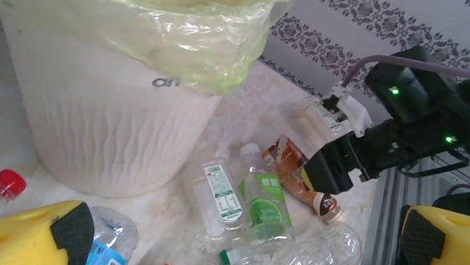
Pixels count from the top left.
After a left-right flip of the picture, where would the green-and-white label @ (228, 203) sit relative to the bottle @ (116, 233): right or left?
left
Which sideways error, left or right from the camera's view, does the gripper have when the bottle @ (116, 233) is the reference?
right
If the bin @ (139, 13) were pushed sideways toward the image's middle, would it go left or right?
right
